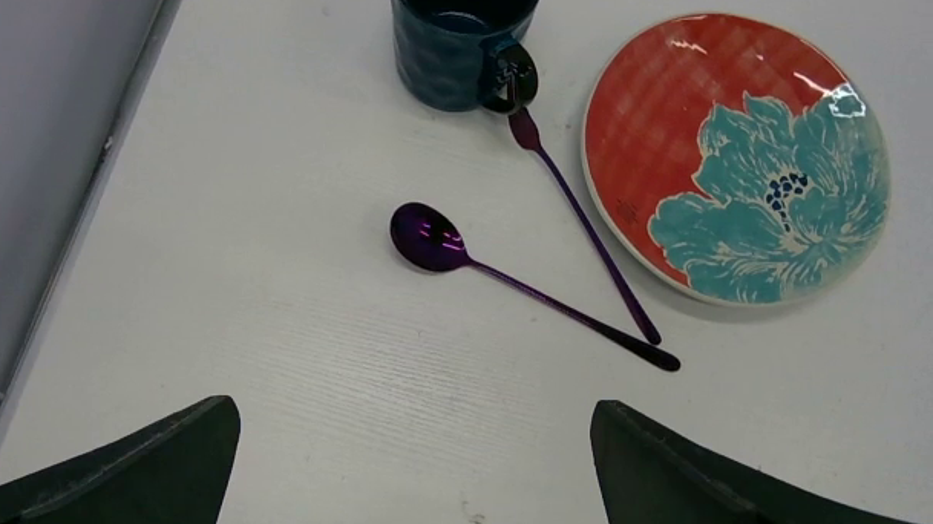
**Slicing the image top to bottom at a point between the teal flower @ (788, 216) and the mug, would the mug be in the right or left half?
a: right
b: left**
b

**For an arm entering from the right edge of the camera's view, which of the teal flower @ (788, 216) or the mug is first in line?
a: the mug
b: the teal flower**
b

